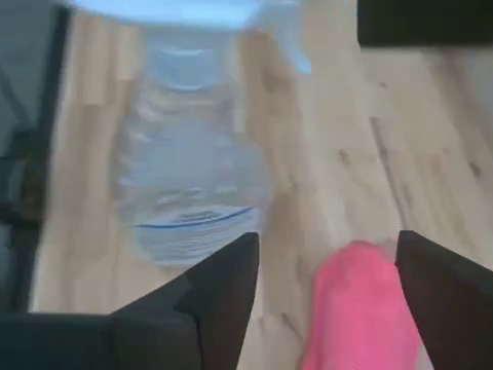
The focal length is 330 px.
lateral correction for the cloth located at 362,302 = Right
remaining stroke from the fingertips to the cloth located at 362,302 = 13 cm
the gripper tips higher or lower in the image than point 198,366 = Higher
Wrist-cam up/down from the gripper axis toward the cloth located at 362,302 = Down
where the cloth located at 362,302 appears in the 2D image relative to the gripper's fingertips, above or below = Below
